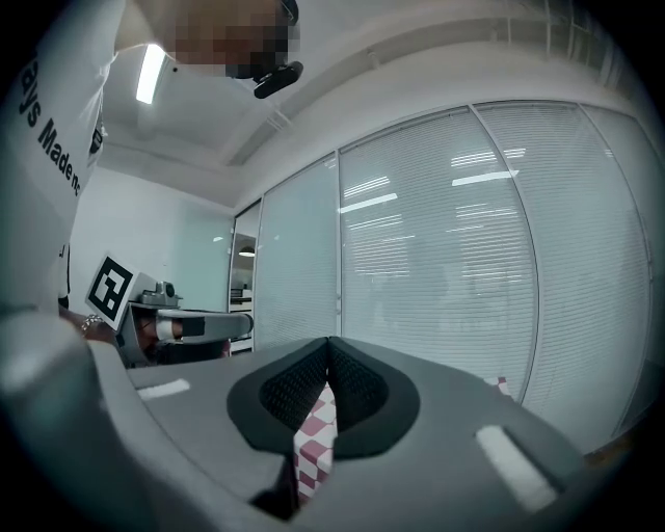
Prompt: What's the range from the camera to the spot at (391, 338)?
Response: roughly 78.9 centimetres

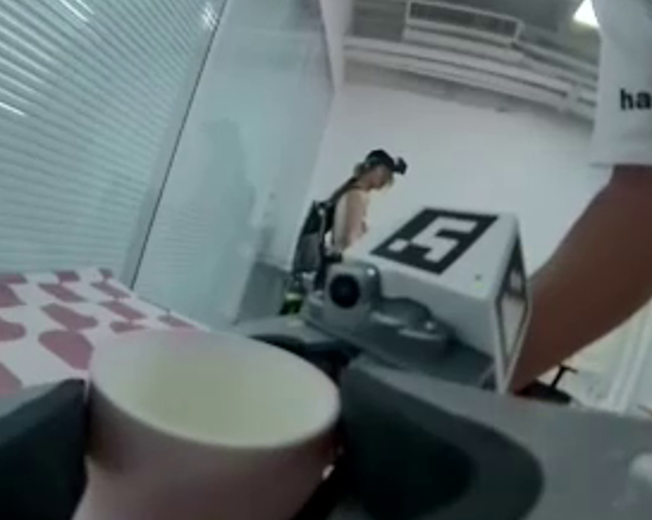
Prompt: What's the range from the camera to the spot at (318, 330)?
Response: roughly 19.5 centimetres

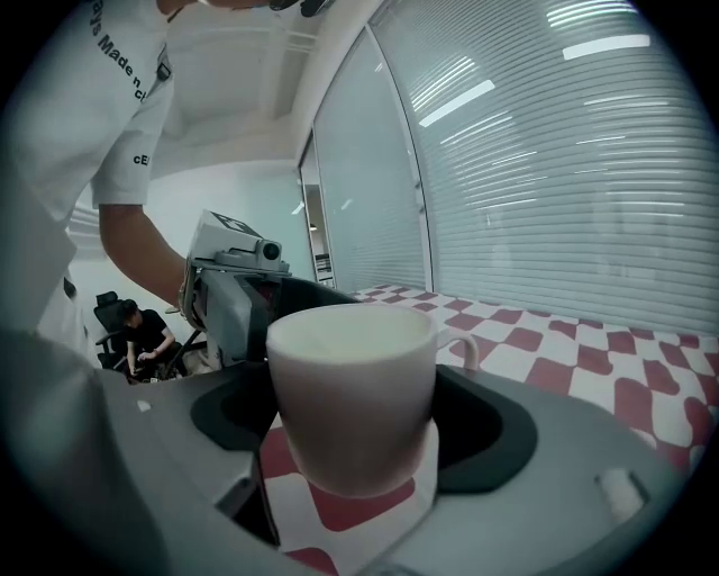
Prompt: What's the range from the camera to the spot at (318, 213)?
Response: roughly 232.4 centimetres

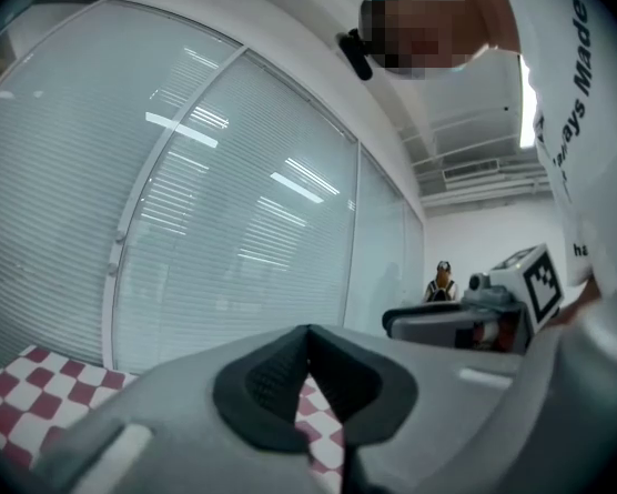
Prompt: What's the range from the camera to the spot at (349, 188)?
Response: roughly 111.8 centimetres

